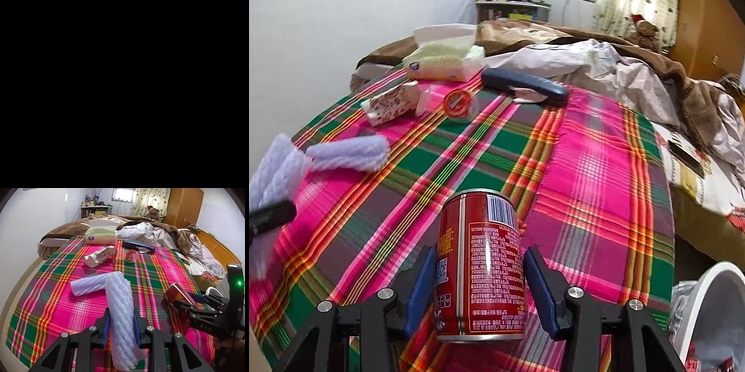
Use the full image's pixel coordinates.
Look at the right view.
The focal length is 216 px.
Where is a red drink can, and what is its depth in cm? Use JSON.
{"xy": [482, 264], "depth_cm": 9.7}
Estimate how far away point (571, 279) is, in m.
0.138
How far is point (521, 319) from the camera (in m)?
0.088
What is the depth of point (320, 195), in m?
0.194
